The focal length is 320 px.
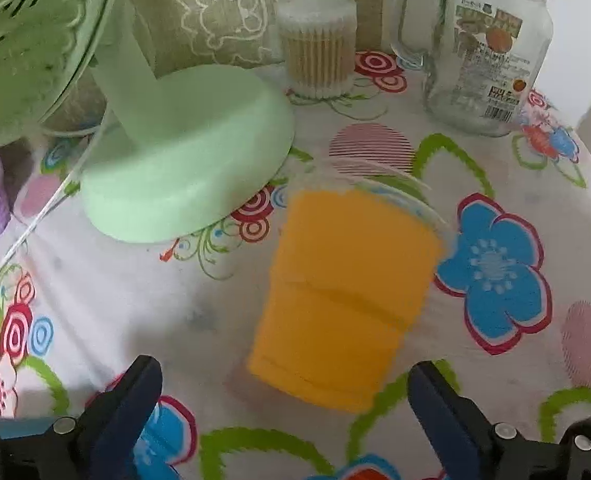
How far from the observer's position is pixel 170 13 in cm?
20.6

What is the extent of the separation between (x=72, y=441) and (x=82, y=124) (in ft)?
1.05

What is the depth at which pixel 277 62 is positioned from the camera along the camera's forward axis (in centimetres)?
27.3

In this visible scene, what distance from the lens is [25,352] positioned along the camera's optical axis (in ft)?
0.52

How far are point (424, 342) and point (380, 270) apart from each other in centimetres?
6.3

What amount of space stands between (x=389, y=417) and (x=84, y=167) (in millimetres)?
256

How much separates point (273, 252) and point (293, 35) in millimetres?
150

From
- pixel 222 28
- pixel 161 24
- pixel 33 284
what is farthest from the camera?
pixel 222 28

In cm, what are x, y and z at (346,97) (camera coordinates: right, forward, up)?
(4.0, 23.2, 11.2)

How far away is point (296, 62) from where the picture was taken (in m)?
0.21

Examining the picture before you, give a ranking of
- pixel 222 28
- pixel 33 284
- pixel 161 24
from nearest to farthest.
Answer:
pixel 33 284
pixel 161 24
pixel 222 28

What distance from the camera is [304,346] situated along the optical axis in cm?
10.6

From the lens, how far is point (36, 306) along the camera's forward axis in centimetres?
17.4

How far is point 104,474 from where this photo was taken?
5.5 cm

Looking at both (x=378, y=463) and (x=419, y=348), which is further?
(x=419, y=348)

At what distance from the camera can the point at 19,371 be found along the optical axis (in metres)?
0.15

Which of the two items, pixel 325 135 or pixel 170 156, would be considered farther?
pixel 325 135

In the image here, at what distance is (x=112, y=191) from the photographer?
18.6cm

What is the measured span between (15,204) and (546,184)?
466 millimetres

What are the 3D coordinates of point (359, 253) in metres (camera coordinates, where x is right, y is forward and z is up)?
(0.022, 0.107, -0.004)

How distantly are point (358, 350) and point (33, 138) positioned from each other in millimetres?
383

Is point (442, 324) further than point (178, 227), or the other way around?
point (178, 227)

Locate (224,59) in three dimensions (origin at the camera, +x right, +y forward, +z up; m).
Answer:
(-0.064, 0.261, 0.171)
